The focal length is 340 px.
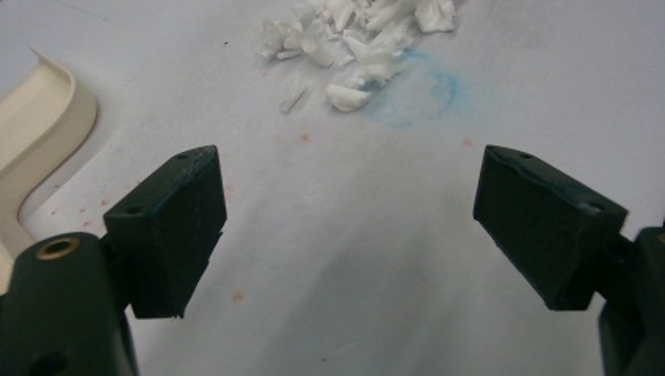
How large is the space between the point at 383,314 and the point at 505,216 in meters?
0.052

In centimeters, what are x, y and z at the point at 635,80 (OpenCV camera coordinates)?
(12.3, -4.4, 13.7)

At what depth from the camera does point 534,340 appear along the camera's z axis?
0.103m

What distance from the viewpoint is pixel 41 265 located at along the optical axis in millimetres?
64

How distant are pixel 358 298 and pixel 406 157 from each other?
0.199ft

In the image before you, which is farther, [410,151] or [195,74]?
[195,74]

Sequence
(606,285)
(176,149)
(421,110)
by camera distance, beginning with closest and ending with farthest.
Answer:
(606,285) → (421,110) → (176,149)

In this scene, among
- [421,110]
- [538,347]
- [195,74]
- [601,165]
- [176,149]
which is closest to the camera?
[538,347]

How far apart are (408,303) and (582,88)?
115 mm

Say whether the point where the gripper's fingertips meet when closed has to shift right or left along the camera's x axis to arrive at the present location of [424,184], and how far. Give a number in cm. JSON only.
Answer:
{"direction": "right", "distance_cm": 3.2}

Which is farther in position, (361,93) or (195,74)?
(195,74)

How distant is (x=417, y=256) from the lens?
0.122 metres

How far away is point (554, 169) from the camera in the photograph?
0.082m

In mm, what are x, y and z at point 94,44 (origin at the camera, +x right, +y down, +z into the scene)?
(-169, -103, 240)

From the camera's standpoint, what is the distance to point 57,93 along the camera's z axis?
0.704 ft

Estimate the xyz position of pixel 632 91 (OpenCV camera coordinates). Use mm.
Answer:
(120, -39, 135)

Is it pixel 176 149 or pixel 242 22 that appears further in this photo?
pixel 242 22

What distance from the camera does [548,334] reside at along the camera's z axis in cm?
10.3

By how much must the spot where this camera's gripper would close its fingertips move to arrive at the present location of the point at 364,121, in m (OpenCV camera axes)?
(0.010, -0.026, 0.048)

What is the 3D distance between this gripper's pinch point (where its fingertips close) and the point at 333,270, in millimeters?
40

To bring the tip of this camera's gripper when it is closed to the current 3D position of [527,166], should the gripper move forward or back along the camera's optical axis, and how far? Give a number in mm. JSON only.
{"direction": "back", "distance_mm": 24}

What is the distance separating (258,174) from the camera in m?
0.154

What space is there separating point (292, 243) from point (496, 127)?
0.315ft

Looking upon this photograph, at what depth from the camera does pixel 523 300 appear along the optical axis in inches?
4.27

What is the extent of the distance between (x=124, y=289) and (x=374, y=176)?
97 mm

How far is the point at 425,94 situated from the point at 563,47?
65mm

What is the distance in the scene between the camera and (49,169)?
180 mm
